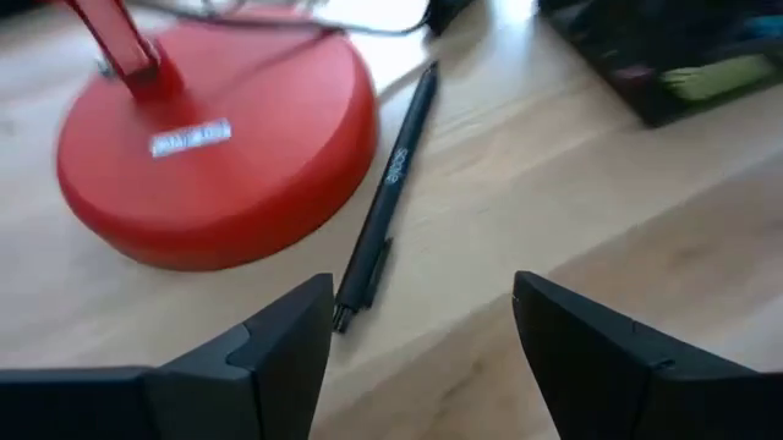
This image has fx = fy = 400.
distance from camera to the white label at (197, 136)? 0.166m.
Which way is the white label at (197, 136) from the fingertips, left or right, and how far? Left 0.093m.
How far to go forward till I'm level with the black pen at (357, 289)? 0.033m.
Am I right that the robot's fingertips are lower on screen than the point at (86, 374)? No.
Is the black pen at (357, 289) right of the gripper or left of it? Left.
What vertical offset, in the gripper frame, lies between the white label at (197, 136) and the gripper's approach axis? Up 0.033m.
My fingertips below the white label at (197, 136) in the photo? Yes.
